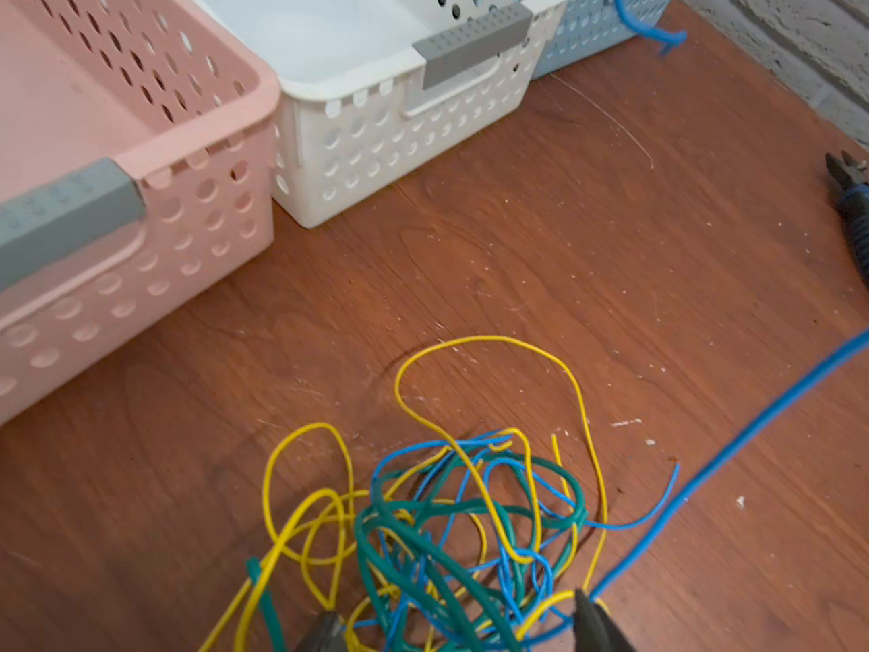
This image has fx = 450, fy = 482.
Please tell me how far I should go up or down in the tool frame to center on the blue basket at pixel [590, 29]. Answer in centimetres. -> 14.4cm up
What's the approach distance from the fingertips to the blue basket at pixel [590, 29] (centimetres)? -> Roughly 35.2cm
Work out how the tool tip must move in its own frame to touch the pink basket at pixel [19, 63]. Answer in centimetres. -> 23.0cm to the left, then 11.2cm up, then 21.2cm forward
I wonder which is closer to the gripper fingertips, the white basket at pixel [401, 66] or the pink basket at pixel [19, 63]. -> The white basket
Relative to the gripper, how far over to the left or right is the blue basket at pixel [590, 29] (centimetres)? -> 9.5cm to the right
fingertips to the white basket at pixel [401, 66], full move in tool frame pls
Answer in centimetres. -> 2.6cm to the left, then 10.5cm up, then 15.5cm forward
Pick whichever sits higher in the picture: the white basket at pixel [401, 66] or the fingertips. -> The white basket at pixel [401, 66]
